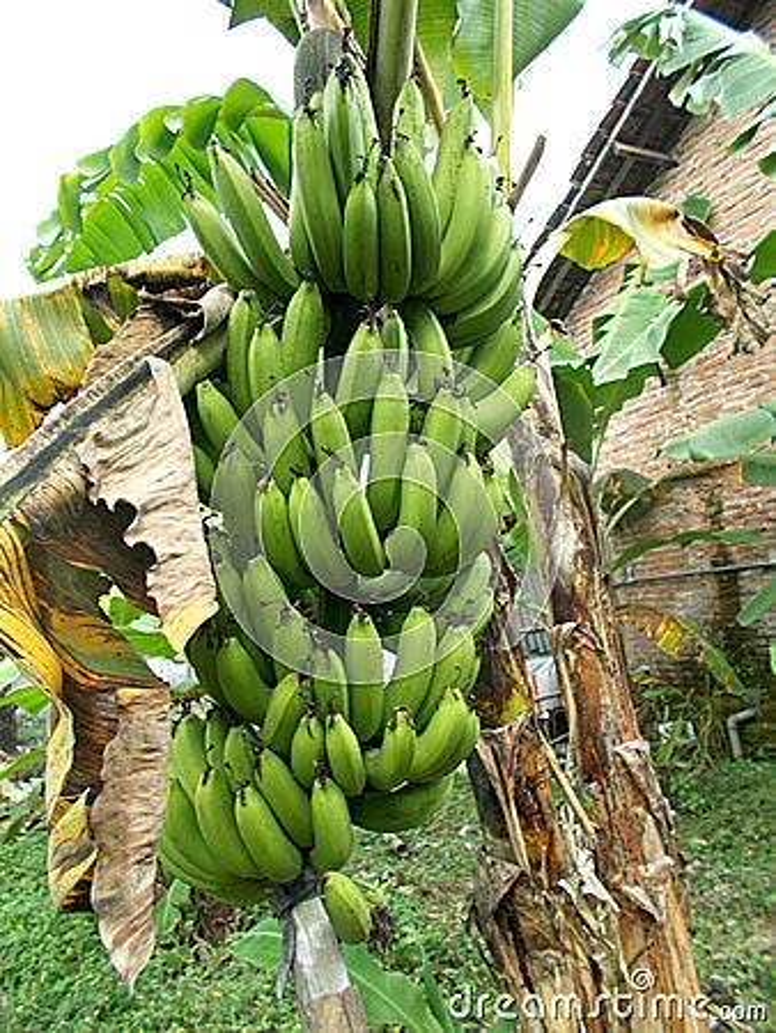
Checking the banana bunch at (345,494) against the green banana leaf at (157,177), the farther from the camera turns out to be the green banana leaf.
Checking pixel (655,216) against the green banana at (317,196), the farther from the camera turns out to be pixel (655,216).
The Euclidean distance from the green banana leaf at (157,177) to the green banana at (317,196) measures ninety-four centimetres.
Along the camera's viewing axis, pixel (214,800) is ninety-nine centimetres out.
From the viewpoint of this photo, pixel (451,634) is one hundred seven centimetres away.
